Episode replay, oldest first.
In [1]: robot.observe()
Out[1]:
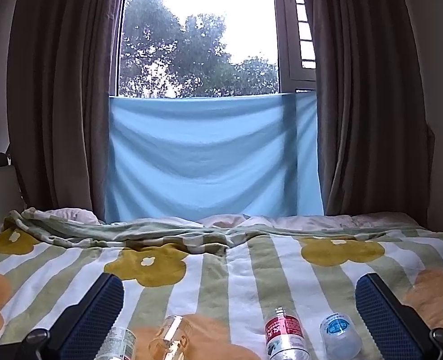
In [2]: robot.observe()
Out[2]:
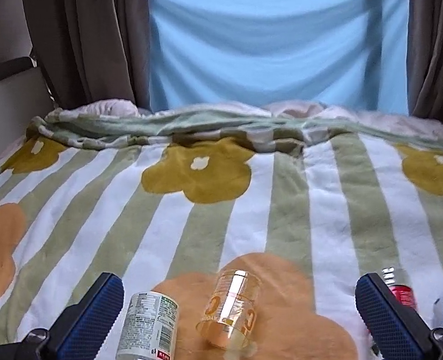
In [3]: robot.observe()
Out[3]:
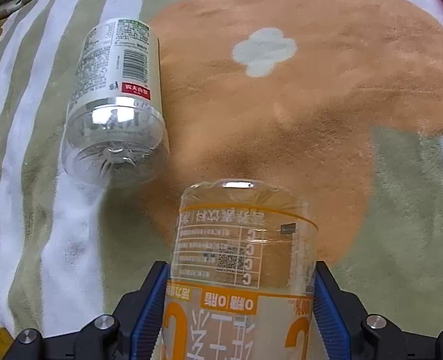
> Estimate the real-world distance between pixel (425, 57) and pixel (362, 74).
approx. 2 in
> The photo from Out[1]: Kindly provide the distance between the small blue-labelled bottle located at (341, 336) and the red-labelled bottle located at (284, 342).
approx. 4 in
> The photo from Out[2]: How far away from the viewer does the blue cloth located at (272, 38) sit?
approx. 38 in
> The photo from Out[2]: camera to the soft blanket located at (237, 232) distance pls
approx. 17 in
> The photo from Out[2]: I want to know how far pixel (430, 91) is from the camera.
approx. 30 in
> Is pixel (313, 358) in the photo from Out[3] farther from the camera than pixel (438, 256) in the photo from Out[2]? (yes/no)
no
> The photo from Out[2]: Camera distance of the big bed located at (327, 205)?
approx. 18 in
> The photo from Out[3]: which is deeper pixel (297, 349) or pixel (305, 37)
pixel (305, 37)
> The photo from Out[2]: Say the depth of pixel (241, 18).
approx. 38 in
